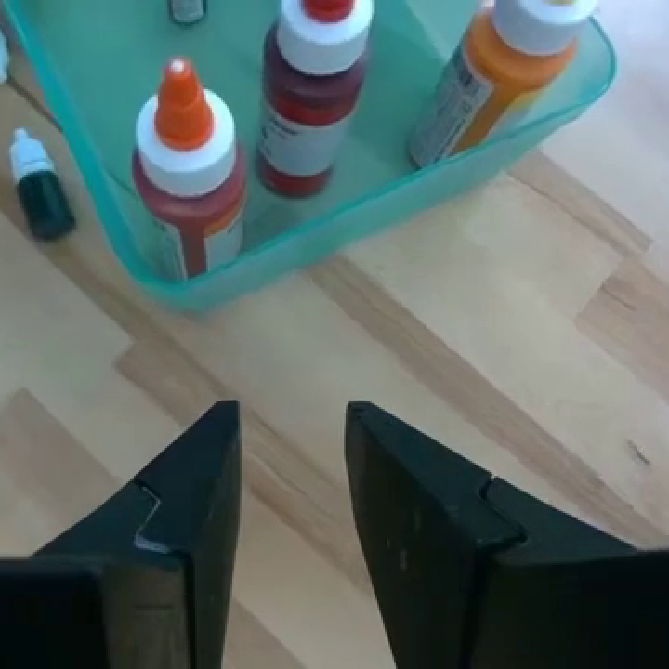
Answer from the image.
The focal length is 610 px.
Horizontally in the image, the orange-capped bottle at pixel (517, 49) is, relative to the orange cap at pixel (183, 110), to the right.
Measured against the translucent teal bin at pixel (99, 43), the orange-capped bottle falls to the right in the image.
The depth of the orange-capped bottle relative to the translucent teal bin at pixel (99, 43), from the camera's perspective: closer.
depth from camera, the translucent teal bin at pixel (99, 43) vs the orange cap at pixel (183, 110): farther
